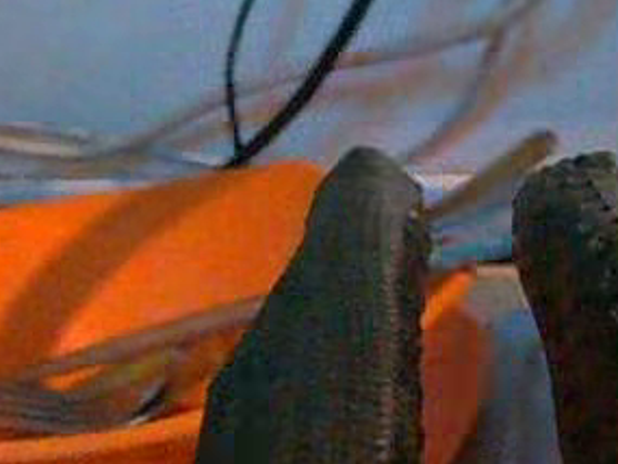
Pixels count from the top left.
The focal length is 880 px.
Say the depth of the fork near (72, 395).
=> 28.7 cm
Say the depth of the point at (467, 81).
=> 37.6 cm
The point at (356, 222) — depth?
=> 8.8 cm
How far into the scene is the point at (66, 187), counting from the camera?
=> 44.9 cm
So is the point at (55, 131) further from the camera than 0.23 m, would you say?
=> yes
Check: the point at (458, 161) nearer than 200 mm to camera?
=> no
